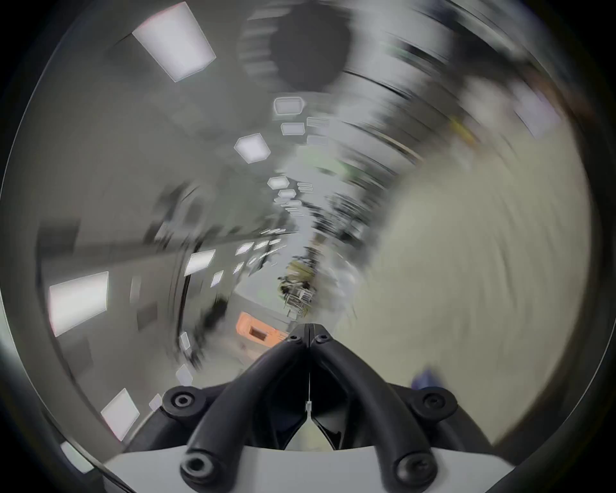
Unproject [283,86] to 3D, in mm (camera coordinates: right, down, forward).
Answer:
(-180, -1138, 956)

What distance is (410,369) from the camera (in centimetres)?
40.9

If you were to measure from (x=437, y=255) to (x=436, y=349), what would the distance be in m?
0.308

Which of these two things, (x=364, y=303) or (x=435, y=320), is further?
(x=364, y=303)

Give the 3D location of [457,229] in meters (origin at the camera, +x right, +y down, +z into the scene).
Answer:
(0.474, -0.055, 0.451)

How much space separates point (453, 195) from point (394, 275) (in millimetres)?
442

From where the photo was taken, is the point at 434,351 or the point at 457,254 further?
the point at 457,254

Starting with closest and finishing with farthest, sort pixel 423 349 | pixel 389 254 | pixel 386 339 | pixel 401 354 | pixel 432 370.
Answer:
pixel 432 370 < pixel 423 349 < pixel 401 354 < pixel 386 339 < pixel 389 254

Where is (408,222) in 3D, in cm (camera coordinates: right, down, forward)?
(51.6, -12.7, 84.6)

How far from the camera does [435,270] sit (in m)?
0.499

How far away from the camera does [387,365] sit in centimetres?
52.5

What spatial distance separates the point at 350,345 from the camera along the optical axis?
917 millimetres

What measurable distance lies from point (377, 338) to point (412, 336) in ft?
0.778

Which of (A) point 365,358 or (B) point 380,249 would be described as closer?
(A) point 365,358

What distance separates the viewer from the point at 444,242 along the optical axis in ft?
1.639

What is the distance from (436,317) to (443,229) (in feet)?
1.013

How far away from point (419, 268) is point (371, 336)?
0.388m

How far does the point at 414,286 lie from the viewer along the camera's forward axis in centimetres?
58.3

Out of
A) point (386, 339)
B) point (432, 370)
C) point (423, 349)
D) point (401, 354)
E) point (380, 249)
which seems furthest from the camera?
point (380, 249)

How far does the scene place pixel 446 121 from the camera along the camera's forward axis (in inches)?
25.82

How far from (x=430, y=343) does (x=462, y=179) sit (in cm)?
56.2

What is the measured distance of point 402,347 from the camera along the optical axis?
1.640 feet

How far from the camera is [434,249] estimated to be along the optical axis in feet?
1.790
